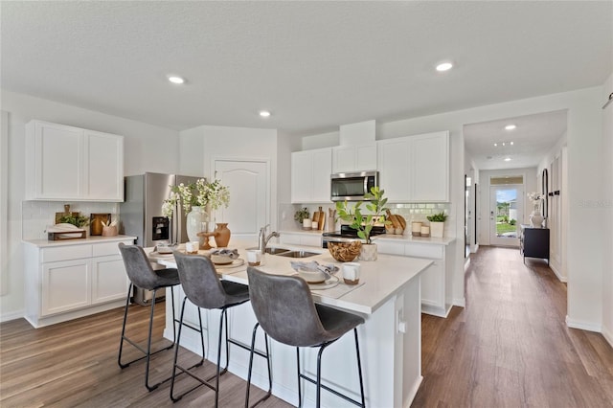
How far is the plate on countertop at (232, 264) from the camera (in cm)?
205.6
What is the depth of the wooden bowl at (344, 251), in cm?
209.2
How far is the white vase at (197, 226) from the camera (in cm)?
251.0
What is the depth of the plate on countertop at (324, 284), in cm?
154.6
